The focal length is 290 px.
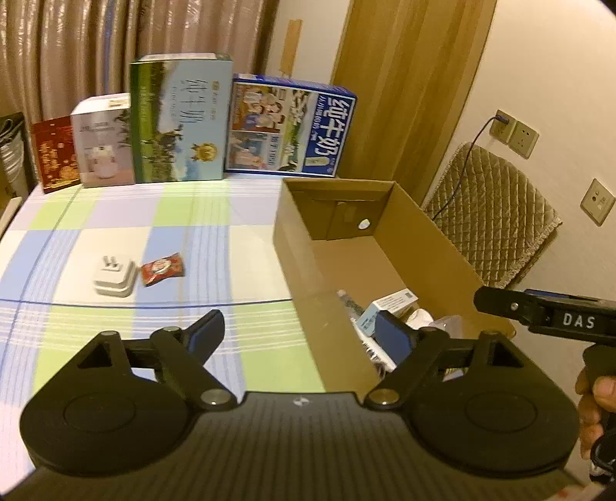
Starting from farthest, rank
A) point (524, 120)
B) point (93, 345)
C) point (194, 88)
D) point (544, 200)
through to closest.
point (524, 120) > point (544, 200) > point (194, 88) > point (93, 345)

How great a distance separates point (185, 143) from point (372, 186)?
1.233 feet

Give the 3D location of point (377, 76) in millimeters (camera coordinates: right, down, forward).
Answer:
(202, -442, 649)

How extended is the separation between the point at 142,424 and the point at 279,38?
4.326ft

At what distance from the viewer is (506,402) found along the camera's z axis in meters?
0.05

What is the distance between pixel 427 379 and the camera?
2.68 inches

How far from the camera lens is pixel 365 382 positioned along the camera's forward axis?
0.23 meters

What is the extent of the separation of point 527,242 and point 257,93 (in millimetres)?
740

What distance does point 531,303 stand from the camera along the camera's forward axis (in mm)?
128

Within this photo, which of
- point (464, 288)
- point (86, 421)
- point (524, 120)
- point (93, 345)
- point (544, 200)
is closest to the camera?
point (86, 421)

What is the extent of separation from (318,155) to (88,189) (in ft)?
1.78

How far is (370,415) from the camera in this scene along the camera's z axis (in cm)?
5.4

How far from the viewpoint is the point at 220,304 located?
0.38 meters

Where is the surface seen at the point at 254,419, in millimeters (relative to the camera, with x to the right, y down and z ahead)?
(-10, 37, 53)

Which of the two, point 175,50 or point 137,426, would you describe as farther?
point 175,50

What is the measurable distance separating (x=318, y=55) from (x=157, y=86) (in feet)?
1.57

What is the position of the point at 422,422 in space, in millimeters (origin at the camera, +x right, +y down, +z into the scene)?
(26, 38, 48)

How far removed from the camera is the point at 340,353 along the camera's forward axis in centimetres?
26.9

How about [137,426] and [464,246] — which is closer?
[137,426]

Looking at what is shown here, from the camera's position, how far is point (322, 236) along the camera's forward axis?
0.52 m

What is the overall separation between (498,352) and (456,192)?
864mm

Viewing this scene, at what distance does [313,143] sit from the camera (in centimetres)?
63.9
